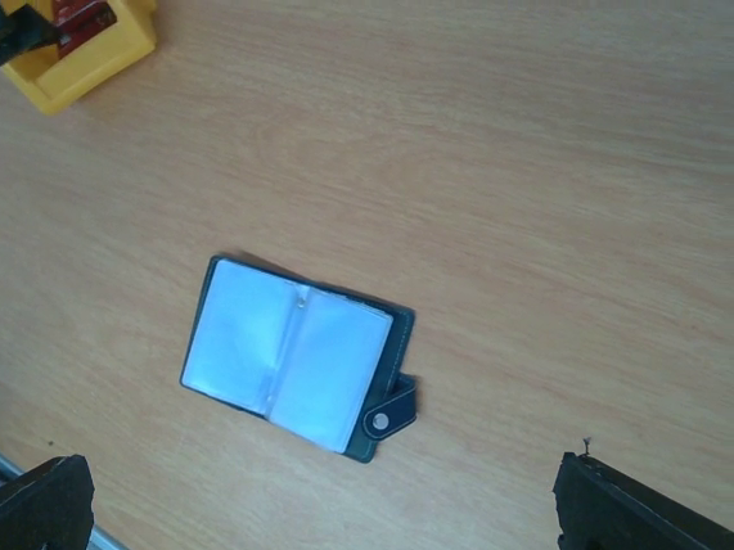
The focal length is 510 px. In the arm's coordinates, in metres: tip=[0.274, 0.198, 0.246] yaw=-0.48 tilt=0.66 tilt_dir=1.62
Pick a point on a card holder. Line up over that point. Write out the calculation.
Card holder: at (304, 354)
Spot straight below the gripper: (461, 399)
Gap right in the picture ≈ -0.101 m
Gap up in the picture ≈ 0.027 m
Picture right, in the arm's axes = (cos(yaw), sin(yaw)) = (cos(-0.48), sin(-0.48)) = (0.887, -0.462)
Picture up, in the arm's axes = (-sin(yaw), cos(yaw)) = (0.462, 0.887)
Move = gap right * picture right + gap up * picture up = -0.101 * (0.887, -0.462) + 0.027 * (0.462, 0.887) = (-0.077, 0.071) m
Goal = tip + move = (0.274, 0.198) + (-0.077, 0.071) = (0.197, 0.269) m
Distance to move = sqrt((-0.077)^2 + 0.071^2) = 0.105 m
Lined up before the move (within 0.02 m)? 0.105 >= 0.02, so no
